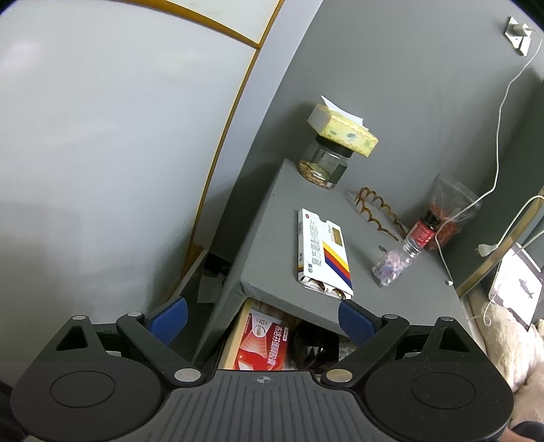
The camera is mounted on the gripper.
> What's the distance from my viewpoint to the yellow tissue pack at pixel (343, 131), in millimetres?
approximately 420 millimetres
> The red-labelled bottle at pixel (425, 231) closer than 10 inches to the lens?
no
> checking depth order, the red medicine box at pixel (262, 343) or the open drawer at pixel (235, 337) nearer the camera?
the open drawer
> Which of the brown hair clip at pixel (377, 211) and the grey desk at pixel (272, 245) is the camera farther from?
the brown hair clip
